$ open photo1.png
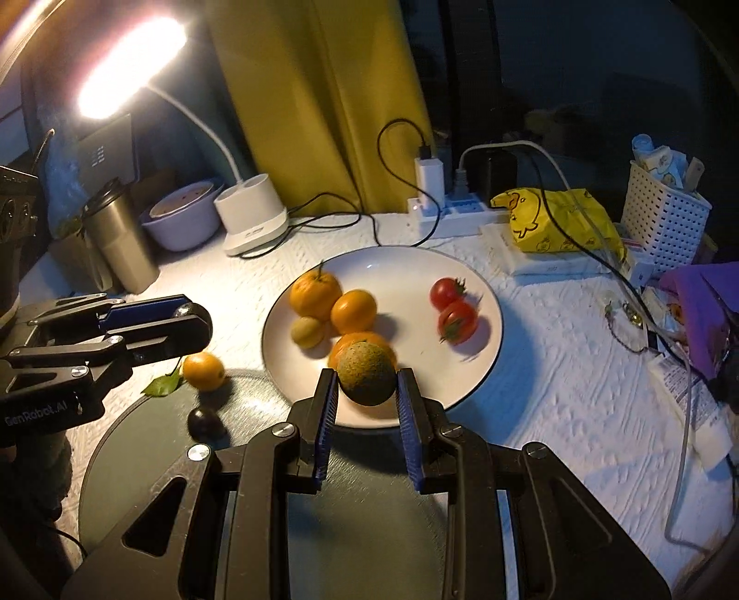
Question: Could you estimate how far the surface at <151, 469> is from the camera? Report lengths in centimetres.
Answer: 14.6

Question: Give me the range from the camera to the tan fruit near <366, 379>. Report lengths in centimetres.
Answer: 11.1

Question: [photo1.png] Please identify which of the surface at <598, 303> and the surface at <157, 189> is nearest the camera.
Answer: surface at <598, 303>

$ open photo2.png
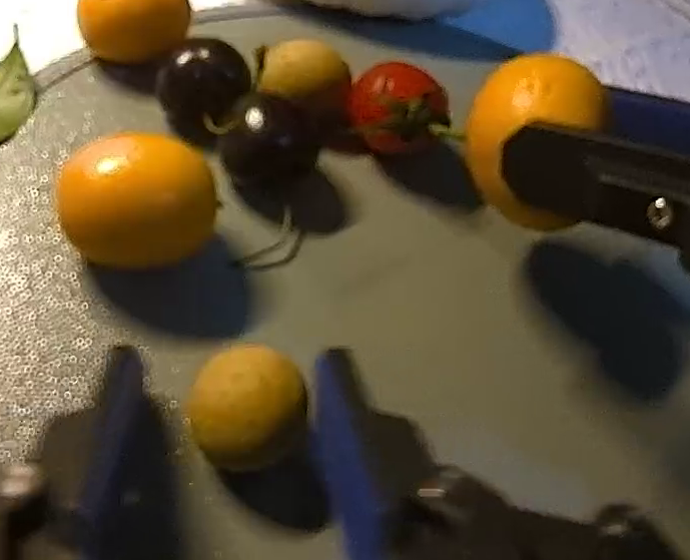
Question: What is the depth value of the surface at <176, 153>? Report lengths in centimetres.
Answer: 12.9

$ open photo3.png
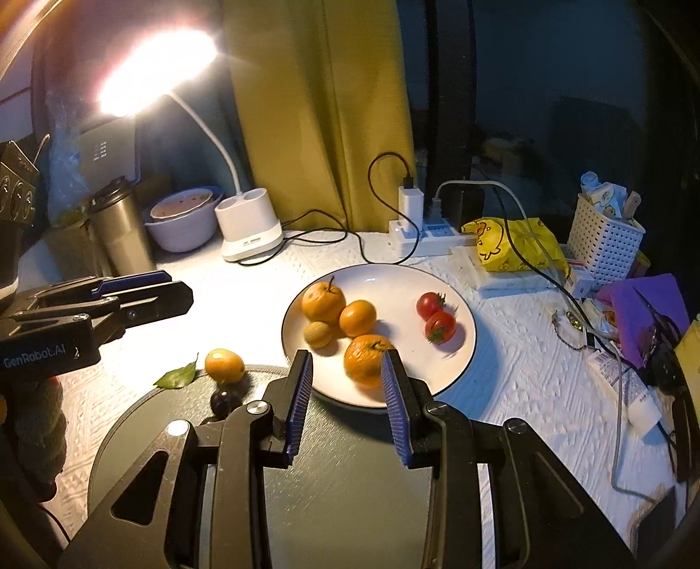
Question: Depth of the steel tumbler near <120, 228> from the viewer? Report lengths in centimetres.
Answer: 27.4

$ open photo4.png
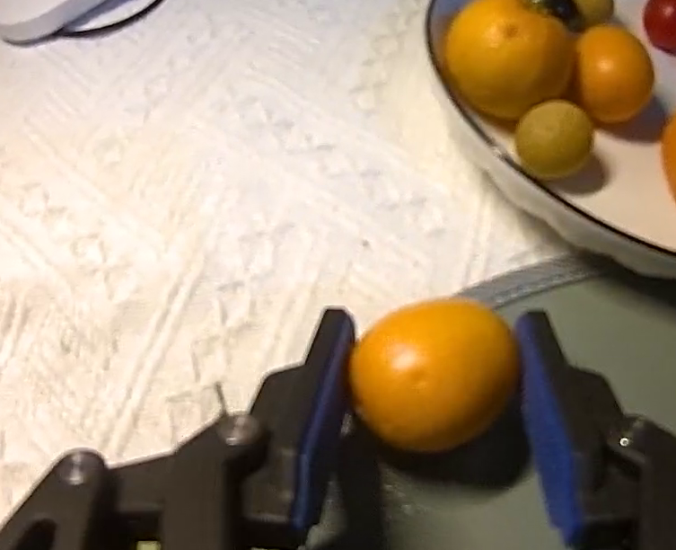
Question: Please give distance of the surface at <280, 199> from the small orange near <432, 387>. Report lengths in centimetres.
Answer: 8.5

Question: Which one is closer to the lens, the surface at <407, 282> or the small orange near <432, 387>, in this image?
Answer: small orange near <432, 387>

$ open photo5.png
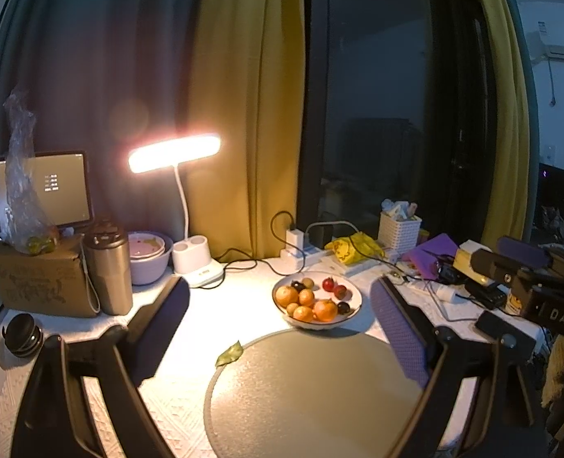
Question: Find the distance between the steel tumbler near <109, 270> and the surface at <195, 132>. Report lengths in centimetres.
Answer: 32.0

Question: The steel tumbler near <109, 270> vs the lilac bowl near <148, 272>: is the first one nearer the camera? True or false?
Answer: true

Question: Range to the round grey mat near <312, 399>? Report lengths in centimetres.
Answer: 28.2

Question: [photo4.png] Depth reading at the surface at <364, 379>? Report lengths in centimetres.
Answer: 10.7

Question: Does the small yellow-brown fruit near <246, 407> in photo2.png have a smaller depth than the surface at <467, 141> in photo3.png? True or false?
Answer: true

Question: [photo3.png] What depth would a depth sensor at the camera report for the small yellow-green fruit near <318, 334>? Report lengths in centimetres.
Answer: 23.9

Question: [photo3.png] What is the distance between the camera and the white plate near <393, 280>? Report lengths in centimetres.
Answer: 30.1

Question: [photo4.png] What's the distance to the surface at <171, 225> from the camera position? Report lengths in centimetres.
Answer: 16.0

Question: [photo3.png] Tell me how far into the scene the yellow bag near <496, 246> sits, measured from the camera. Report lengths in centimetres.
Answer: 28.7

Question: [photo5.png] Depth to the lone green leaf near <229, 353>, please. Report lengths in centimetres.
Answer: 35.5

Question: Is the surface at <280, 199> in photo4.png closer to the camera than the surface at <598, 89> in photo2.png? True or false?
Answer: false

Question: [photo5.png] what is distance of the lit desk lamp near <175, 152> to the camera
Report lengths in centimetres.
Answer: 36.2

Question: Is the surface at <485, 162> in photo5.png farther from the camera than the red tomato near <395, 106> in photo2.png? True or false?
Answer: true

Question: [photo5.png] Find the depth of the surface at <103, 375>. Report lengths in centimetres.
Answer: 5.0

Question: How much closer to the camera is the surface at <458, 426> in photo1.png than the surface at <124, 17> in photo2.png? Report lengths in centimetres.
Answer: 8.3

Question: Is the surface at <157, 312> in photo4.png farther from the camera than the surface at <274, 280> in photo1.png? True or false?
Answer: false

